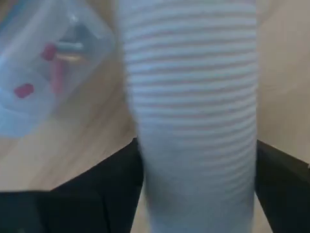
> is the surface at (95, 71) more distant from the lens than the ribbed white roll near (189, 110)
yes
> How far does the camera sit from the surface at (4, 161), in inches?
5 in
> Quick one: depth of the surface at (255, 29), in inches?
3 in
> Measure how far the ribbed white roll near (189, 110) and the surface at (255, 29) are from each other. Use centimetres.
4 cm
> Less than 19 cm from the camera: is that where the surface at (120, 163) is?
yes
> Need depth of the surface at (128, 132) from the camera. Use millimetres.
109 mm
